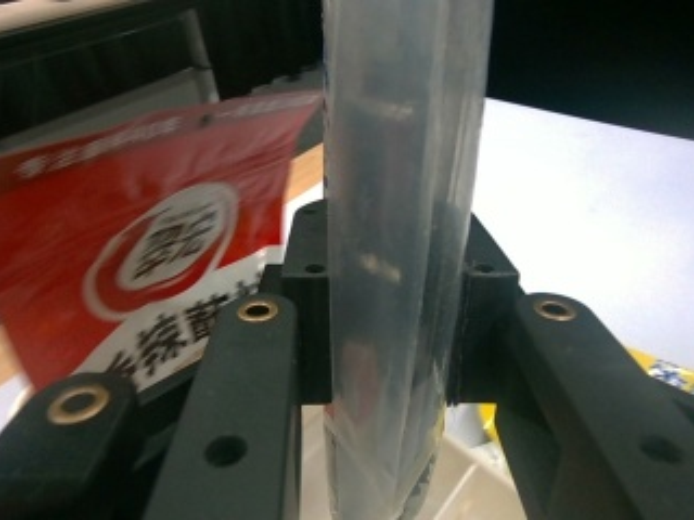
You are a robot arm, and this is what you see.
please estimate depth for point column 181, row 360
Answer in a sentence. It's 0.245 m away.
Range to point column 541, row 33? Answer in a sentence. That's 0.650 m.
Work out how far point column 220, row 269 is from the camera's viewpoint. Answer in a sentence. It's 0.248 m away.
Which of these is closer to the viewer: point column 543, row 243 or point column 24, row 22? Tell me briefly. Point column 543, row 243, it seems.
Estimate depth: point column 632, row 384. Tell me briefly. Estimated at 0.061 m.
